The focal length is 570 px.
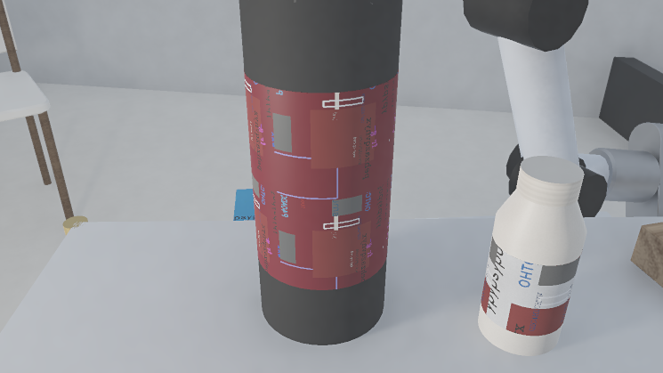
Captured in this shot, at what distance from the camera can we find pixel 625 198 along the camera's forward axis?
696mm

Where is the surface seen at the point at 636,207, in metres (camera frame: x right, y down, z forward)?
(0.386, 0.027, 0.727)

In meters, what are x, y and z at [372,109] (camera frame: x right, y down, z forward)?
(0.019, -0.036, 0.263)

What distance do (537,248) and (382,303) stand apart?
0.100 metres

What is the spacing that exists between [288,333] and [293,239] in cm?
6.7

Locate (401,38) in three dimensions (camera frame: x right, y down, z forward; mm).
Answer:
(349, -732, 2841)

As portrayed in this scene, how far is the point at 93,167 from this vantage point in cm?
238.9

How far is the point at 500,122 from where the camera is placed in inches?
110.99

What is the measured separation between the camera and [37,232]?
196.7cm

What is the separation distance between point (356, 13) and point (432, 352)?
0.621 ft

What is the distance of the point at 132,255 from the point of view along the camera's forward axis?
397 millimetres

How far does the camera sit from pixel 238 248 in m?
0.405

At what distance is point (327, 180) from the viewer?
0.272 meters

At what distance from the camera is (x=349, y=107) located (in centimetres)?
25.6

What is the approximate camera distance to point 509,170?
69.9cm
